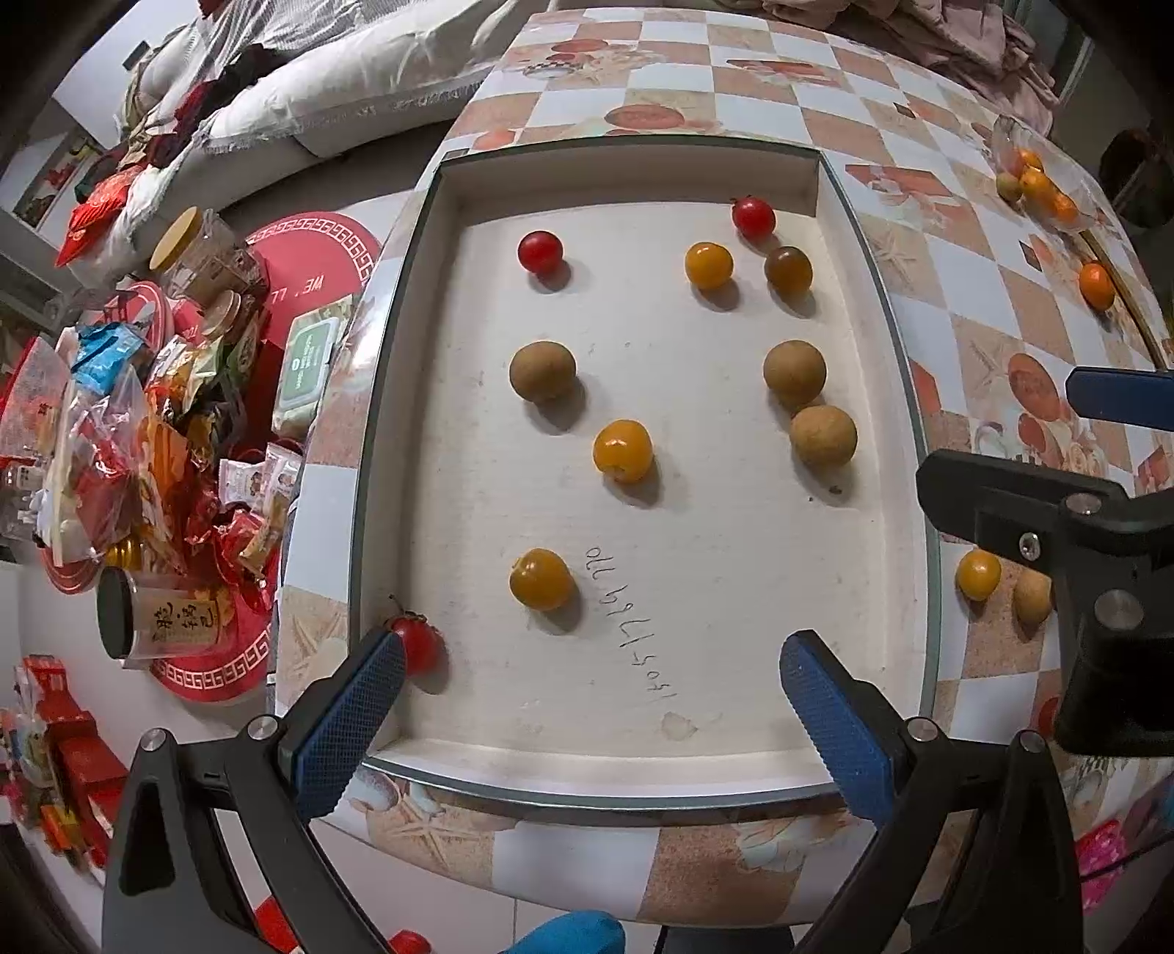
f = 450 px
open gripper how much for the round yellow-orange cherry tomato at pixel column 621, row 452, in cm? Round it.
2 cm.
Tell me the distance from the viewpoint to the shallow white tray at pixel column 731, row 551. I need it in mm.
163 mm.
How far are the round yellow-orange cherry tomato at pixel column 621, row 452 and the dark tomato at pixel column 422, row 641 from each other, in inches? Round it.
4 in.
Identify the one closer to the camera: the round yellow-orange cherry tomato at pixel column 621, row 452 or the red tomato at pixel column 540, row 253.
The round yellow-orange cherry tomato.
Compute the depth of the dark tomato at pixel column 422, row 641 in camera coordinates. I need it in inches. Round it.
6 in.
